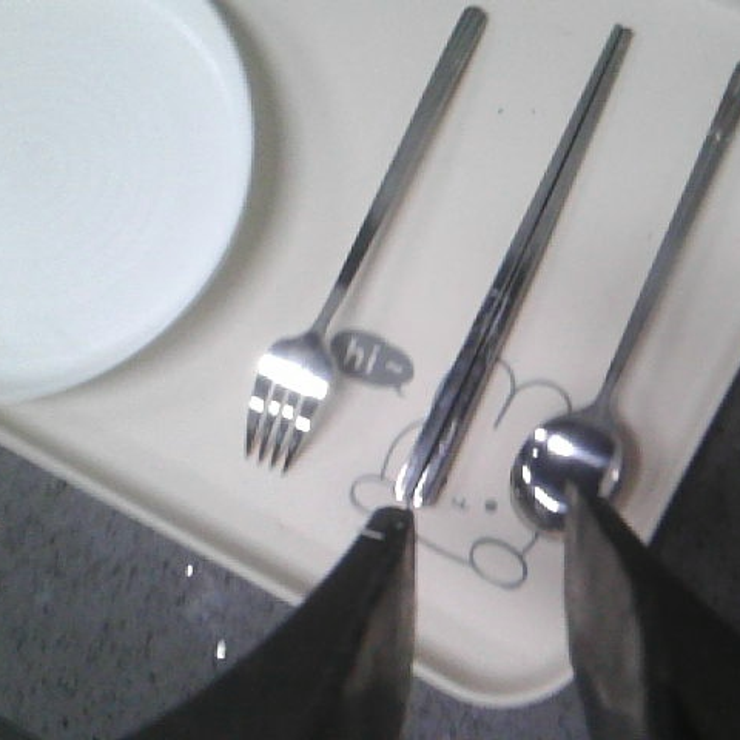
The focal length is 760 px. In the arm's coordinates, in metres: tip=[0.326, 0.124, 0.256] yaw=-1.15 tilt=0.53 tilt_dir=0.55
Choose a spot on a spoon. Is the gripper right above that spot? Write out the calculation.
Spoon: at (575, 450)
Going straight down, the gripper lands at: (531, 516)
Offset right in the picture ≈ 0.016 m
Offset up in the picture ≈ 0.021 m
Picture right, in the arm's axes = (cos(yaw), sin(yaw)) = (cos(-1.15), sin(-1.15)) = (0.408, -0.913)
Picture up, in the arm's axes = (-sin(yaw), cos(yaw)) = (0.913, 0.408)
Move = offset right * picture right + offset up * picture up = 0.016 * (0.408, -0.913) + 0.021 * (0.913, 0.408) = (0.026, -0.006) m
Target = tip + move = (0.326, 0.124) + (0.026, -0.006) = (0.352, 0.118) m
Length of the move = sqrt(0.026^2 + (-0.006)^2) = 0.027 m
Lined up (within 0.02 m)? 0.027 >= 0.02, so no
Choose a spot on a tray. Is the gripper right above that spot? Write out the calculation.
Tray: at (148, 435)
Going straight down, the gripper lands at: (531, 516)
Offset right in the picture ≈ -0.135 m
Offset up in the picture ≈ 0.031 m
Picture right, in the arm's axes = (cos(yaw), sin(yaw)) = (cos(-1.15), sin(-1.15)) = (0.408, -0.913)
Picture up, in the arm's axes = (-sin(yaw), cos(yaw)) = (0.913, 0.408)
Move = offset right * picture right + offset up * picture up = -0.135 * (0.408, -0.913) + 0.031 * (0.913, 0.408) = (-0.027, 0.136) m
Target = tip + move = (0.326, 0.124) + (-0.027, 0.136) = (0.299, 0.260) m
Length of the move = sqrt((-0.027)^2 + 0.136^2) = 0.139 m
Lined up (within 0.02 m)? 0.139 >= 0.02, so no
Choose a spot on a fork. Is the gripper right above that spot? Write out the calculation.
Fork: at (295, 370)
Going straight down, the gripper lands at: (531, 516)
Offset right in the picture ≈ -0.080 m
Offset up in the picture ≈ 0.051 m
Picture right, in the arm's axes = (cos(yaw), sin(yaw)) = (cos(-1.15), sin(-1.15)) = (0.408, -0.913)
Picture up, in the arm's axes = (-sin(yaw), cos(yaw)) = (0.913, 0.408)
Move = offset right * picture right + offset up * picture up = -0.080 * (0.408, -0.913) + 0.051 * (0.913, 0.408) = (0.014, 0.094) m
Target = tip + move = (0.326, 0.124) + (0.014, 0.094) = (0.340, 0.218) m
Length of the move = sqrt(0.014^2 + 0.094^2) = 0.095 m
Lined up (within 0.02 m)? 0.095 >= 0.02, so no
